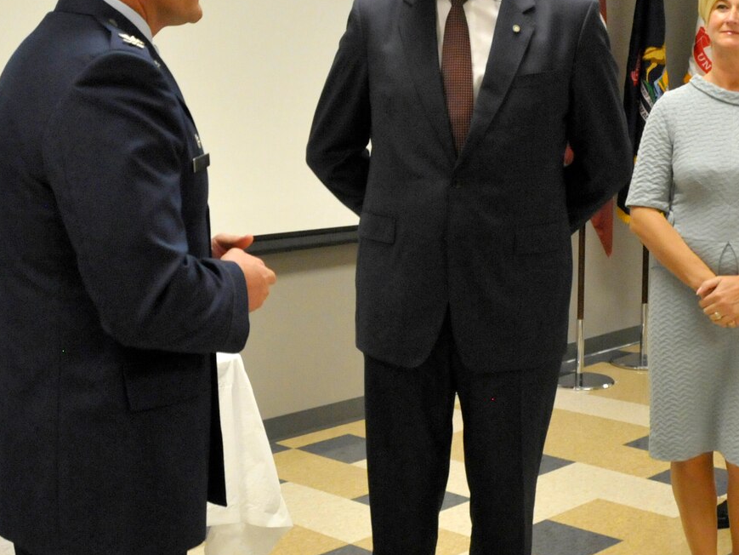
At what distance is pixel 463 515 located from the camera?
4.01m

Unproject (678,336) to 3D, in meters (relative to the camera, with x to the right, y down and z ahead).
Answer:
(0.74, 0.14, 3.02)

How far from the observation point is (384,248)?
254cm

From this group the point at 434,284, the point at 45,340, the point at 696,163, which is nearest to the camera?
the point at 45,340

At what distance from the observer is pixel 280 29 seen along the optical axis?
4790mm

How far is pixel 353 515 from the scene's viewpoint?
4.08m

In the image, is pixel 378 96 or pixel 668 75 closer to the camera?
pixel 378 96

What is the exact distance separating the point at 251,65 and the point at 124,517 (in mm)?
3189

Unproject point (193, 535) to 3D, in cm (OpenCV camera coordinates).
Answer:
(-25, 36, 181)

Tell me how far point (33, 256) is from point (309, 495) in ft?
8.89

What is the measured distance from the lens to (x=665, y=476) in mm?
4509

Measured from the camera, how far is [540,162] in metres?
2.50

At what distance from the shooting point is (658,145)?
118 inches

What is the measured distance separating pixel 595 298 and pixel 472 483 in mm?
4123

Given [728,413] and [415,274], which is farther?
[728,413]

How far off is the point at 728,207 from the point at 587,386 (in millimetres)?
3059

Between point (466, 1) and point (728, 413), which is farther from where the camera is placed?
point (728, 413)

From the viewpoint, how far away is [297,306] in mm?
5059

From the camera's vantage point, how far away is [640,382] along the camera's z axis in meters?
6.00

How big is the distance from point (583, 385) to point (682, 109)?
3.08m

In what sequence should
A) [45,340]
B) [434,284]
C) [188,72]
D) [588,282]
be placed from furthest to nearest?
[588,282] → [188,72] → [434,284] → [45,340]

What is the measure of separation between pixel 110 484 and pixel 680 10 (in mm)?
5883

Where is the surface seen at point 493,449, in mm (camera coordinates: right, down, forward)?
(250, 344, 2550)
